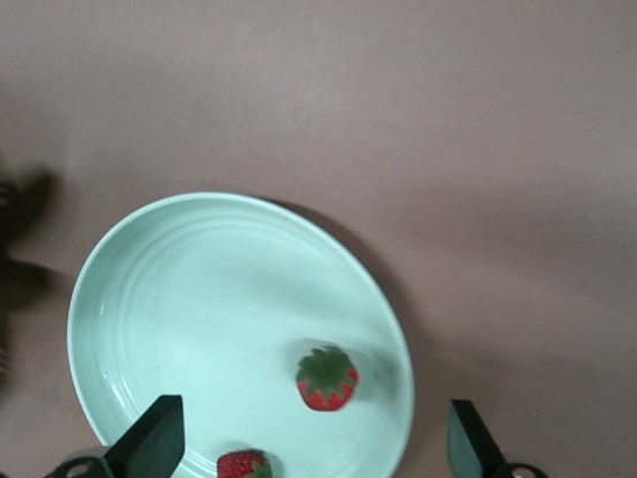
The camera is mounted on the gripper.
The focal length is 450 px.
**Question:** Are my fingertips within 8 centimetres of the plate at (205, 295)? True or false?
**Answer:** false

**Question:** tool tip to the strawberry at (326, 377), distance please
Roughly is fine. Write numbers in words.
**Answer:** six centimetres

